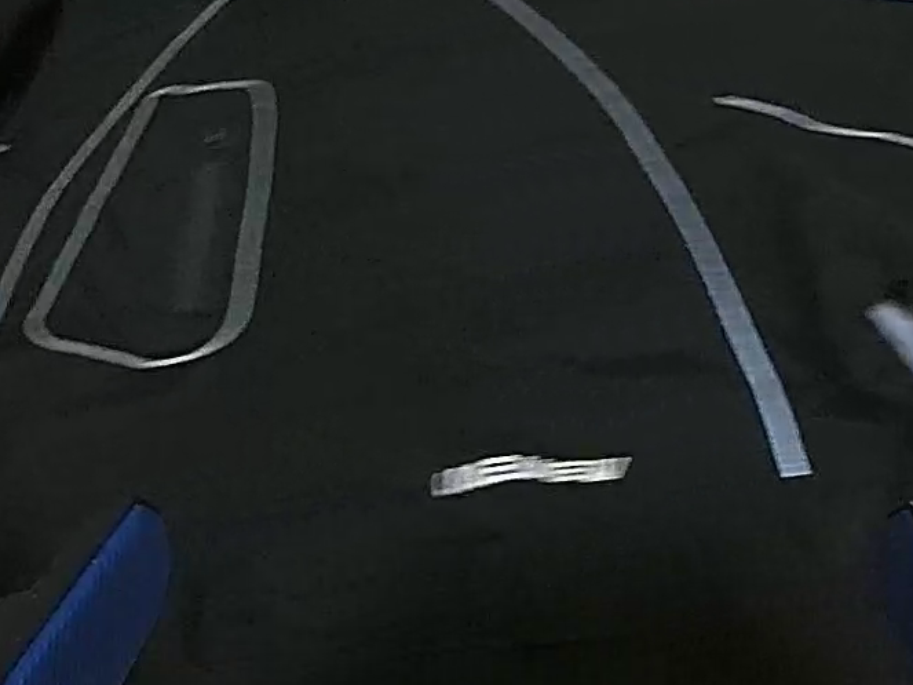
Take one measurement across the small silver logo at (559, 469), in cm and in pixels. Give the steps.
True size ~ 7.9 cm
Opposite edges: (430, 480), (631, 463)
Apparent size = sqrt((631 - 430)**2 + (480 - 463)**2) = 202 px
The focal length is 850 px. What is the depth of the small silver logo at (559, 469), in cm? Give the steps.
Depth = focal length * true size / apparent size = 850 * 7.9 / 202 = 33.2 cm
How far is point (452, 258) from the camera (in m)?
0.379
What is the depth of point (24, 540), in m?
0.294
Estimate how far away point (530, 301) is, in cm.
36.9
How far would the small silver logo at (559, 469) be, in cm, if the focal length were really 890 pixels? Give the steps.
Depth = focal length * true size / apparent size = 890 * 7.9 / 202 = 34.8 cm
